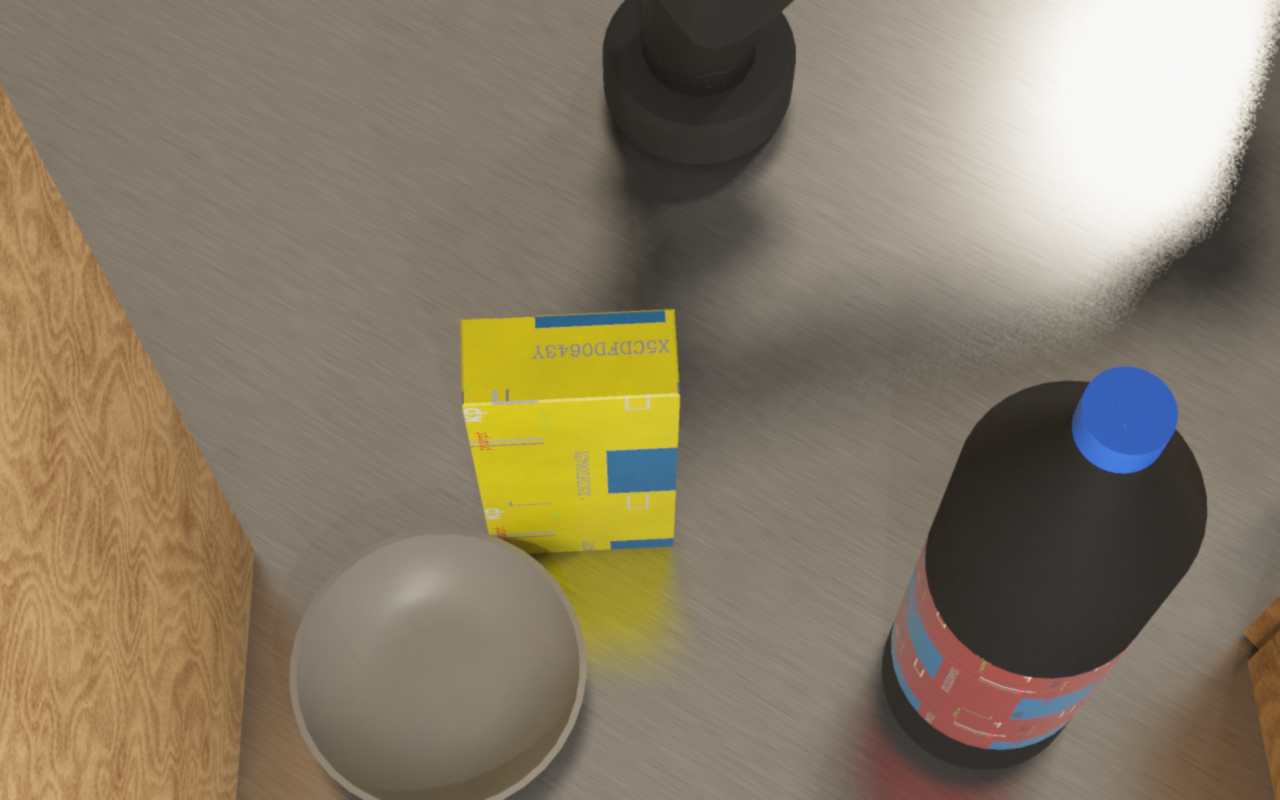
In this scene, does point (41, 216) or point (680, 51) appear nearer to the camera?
point (41, 216)

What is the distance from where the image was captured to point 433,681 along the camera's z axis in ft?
3.026

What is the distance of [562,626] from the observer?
913 mm

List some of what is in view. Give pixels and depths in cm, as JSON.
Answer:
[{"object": "box", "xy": [574, 427], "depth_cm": 80.9}]

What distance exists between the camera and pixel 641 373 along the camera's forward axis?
31.03 inches

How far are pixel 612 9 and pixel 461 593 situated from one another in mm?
325

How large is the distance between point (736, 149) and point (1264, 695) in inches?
14.15

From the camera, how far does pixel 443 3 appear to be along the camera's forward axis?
1066mm

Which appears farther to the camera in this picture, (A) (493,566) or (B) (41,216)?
(A) (493,566)

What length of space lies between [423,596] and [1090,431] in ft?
1.275

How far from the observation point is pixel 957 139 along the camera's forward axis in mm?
1035

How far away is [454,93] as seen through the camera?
1.045 m

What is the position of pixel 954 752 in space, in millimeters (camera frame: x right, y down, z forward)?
(137, 153, 893)

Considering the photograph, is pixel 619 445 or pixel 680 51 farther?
pixel 680 51

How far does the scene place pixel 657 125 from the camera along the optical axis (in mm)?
1001

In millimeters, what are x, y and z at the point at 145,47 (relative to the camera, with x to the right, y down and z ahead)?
(-254, -181, 1056)

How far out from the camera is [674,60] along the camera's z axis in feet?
3.211

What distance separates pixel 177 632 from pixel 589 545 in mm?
218
